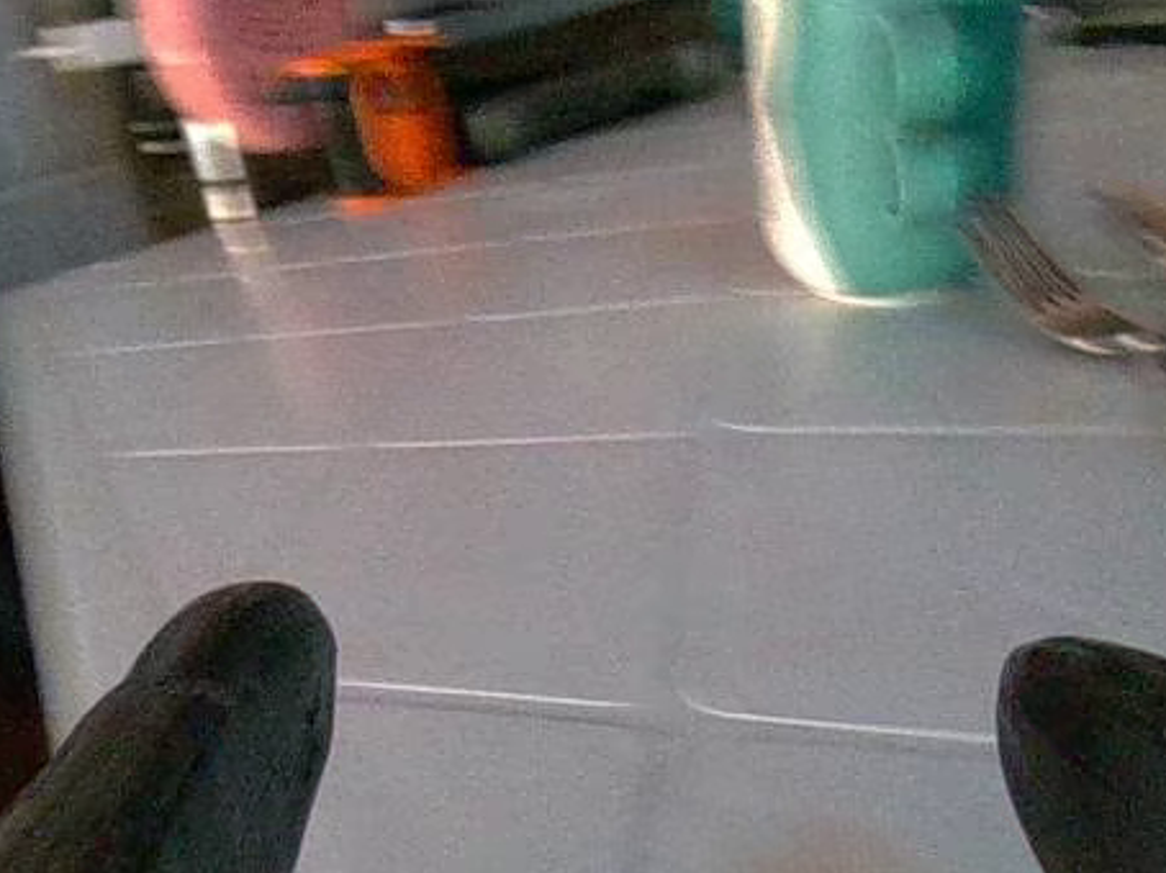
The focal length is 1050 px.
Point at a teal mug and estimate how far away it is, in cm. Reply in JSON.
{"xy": [882, 75], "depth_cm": 28.0}
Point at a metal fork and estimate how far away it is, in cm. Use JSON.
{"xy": [1054, 296], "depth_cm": 29.2}
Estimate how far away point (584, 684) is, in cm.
19.7
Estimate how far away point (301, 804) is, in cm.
9.4
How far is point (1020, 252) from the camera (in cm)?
30.0
